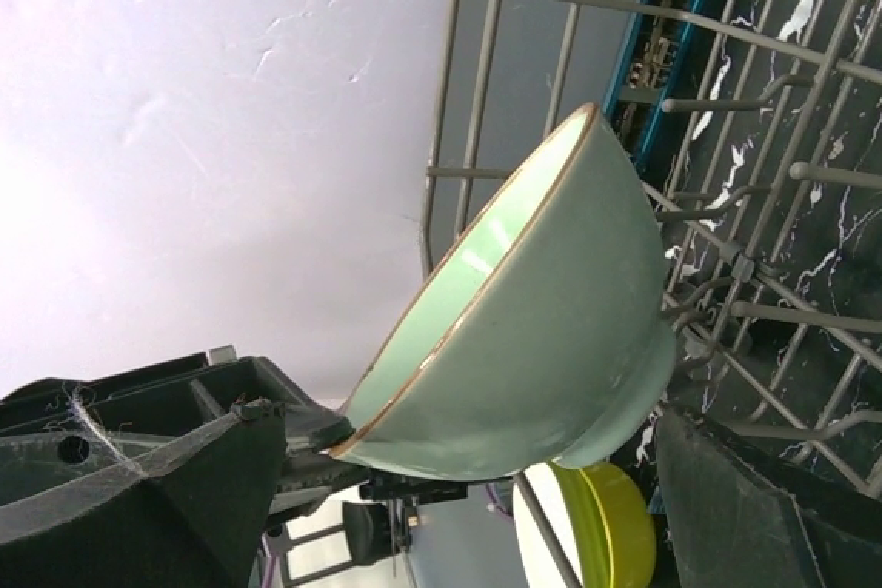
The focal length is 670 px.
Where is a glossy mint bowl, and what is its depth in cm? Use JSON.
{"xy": [514, 379], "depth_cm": 14.9}
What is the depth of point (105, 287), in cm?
70.6
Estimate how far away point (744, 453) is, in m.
0.11
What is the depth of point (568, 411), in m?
0.16
